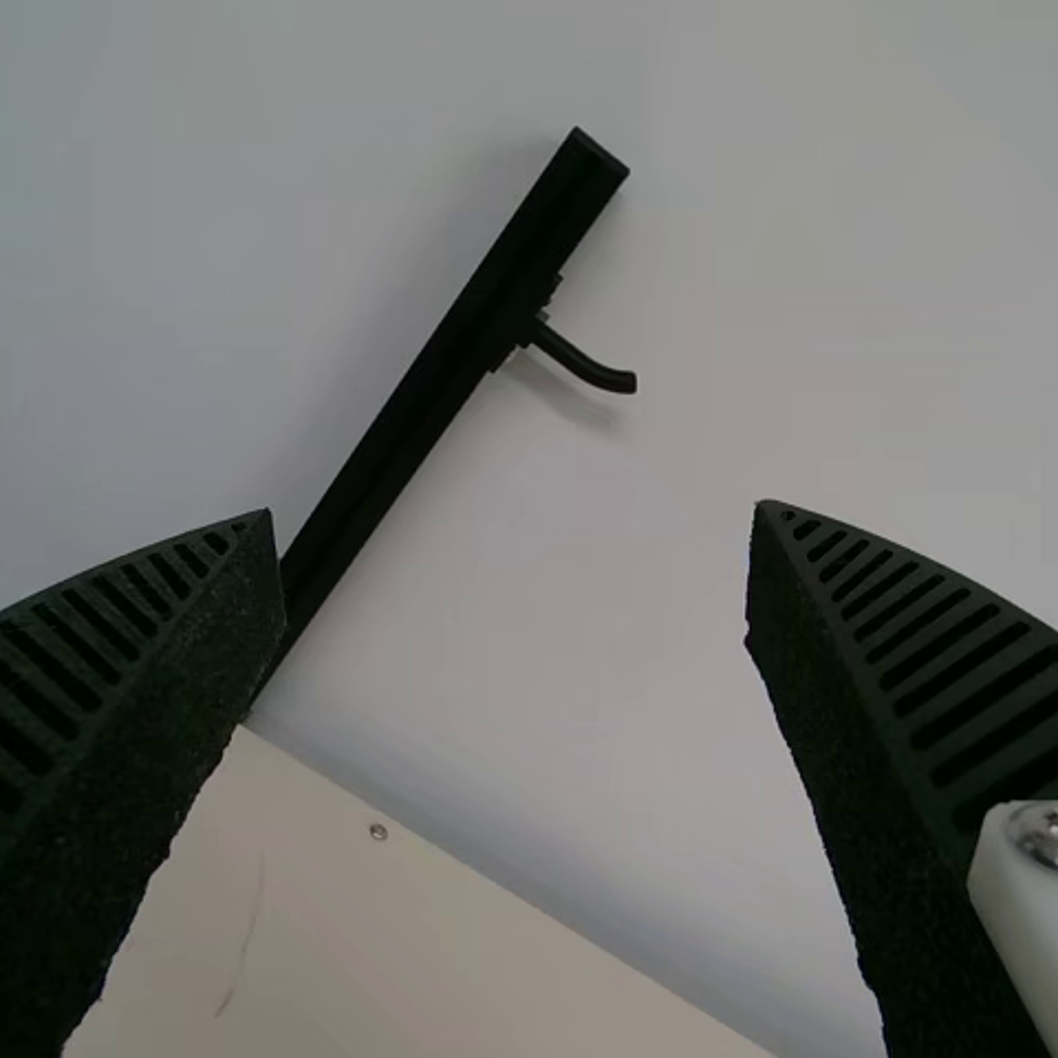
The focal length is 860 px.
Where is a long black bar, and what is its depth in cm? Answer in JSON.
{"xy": [514, 281], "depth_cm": 50.5}
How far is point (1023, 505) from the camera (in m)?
0.575
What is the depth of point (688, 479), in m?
0.587
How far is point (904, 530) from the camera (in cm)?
58.9
